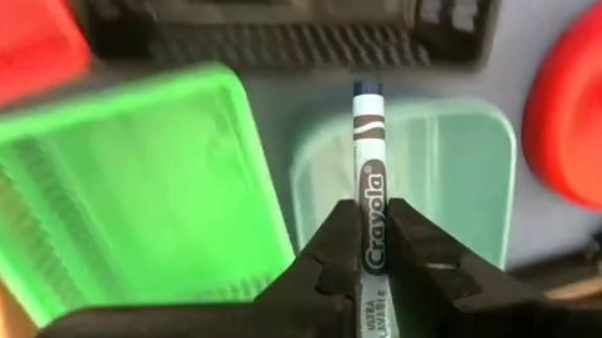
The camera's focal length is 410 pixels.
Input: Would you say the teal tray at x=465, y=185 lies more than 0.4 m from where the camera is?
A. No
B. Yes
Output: A
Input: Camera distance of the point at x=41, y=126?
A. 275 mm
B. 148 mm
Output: B
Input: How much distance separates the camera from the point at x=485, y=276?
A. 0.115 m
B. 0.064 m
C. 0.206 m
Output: B
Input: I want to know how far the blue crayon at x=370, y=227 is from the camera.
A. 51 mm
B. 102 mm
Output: B
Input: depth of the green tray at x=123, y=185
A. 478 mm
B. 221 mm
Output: B
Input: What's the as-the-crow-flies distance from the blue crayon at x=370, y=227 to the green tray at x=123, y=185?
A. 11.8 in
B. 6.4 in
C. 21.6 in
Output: B
